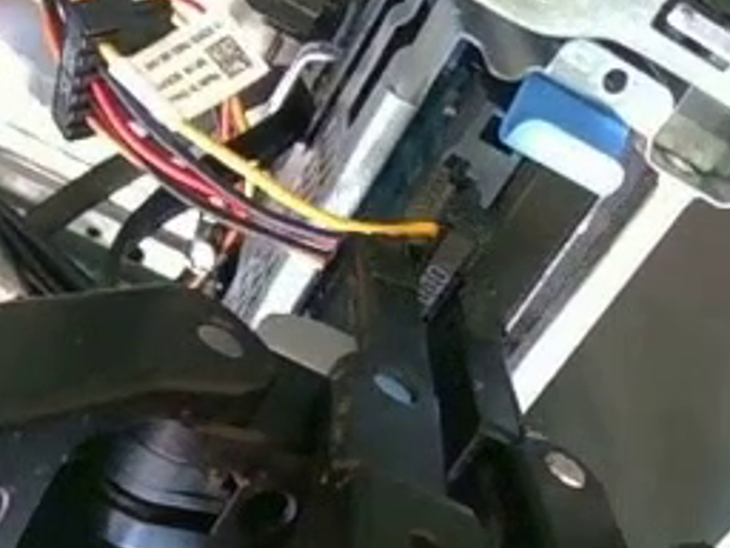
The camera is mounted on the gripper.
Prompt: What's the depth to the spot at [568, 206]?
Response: 16.4 cm

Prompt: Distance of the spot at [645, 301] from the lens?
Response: 28.5 cm

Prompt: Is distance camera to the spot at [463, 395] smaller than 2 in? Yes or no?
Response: No

